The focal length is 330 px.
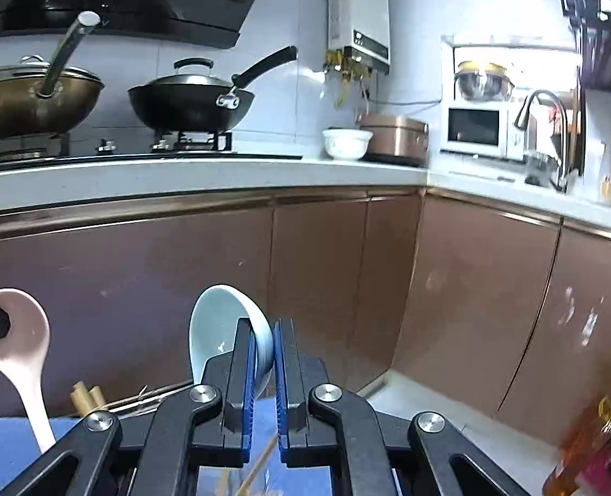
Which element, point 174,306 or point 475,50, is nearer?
point 174,306

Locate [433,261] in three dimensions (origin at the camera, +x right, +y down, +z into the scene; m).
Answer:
(0.399, 0.043, 0.981)

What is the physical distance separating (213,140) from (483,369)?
101.3cm

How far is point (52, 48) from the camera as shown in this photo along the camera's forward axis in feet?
1.914

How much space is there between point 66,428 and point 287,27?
1.414m

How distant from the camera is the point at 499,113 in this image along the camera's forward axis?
3.733ft

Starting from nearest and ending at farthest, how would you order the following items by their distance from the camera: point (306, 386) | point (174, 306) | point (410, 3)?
point (306, 386), point (174, 306), point (410, 3)

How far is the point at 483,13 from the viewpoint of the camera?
3.609 ft

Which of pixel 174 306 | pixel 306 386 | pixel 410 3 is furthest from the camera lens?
pixel 410 3

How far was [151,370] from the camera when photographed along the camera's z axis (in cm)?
46.7

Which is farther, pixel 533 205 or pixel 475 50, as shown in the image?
pixel 475 50

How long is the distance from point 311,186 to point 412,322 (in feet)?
2.212

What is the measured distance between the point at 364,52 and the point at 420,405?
141.5 cm

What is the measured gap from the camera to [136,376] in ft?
1.473

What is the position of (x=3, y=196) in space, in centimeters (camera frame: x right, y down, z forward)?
(-33.7, -5.7, 25.7)

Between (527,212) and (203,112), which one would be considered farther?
(527,212)

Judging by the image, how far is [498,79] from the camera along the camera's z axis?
1115 millimetres

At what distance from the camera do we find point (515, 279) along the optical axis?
79.7cm

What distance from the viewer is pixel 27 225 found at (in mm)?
292

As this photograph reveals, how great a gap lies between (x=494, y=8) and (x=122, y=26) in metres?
1.529

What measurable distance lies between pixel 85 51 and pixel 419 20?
1.492 metres

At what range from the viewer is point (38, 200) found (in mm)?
292

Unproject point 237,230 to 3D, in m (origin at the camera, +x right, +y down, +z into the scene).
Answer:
(-0.108, -0.028, 0.524)
